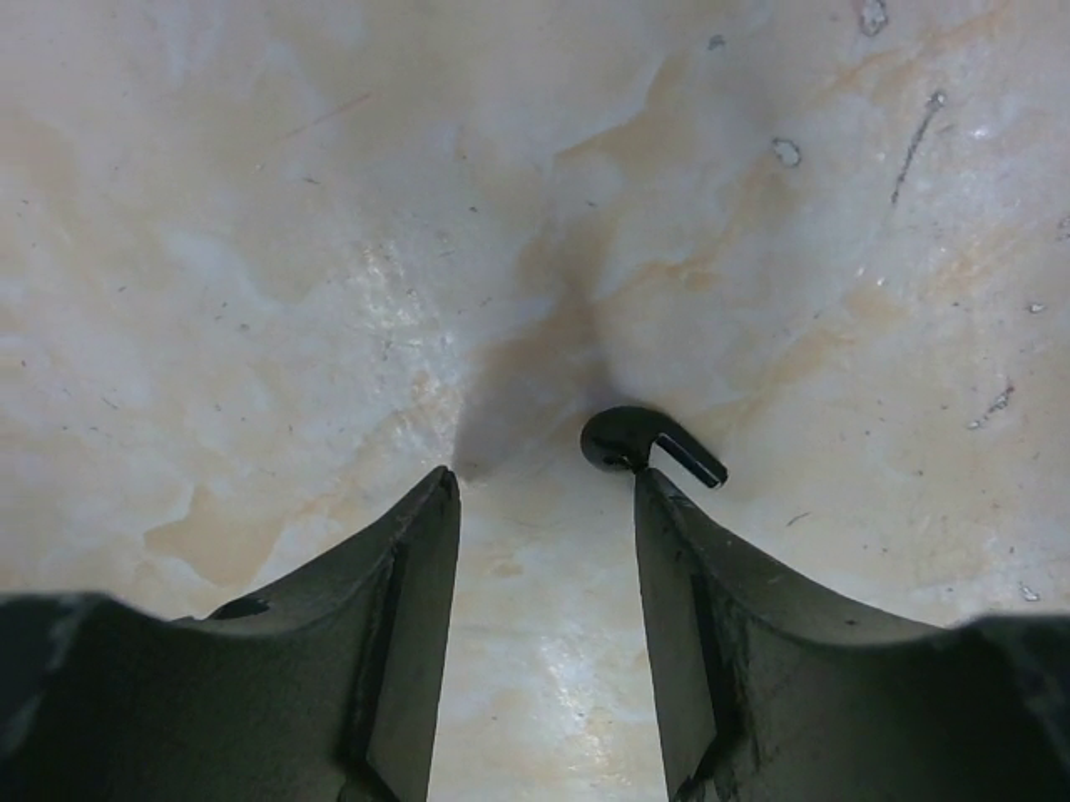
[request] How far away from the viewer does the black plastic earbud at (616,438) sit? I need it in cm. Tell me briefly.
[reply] 14.4 centimetres from the camera.
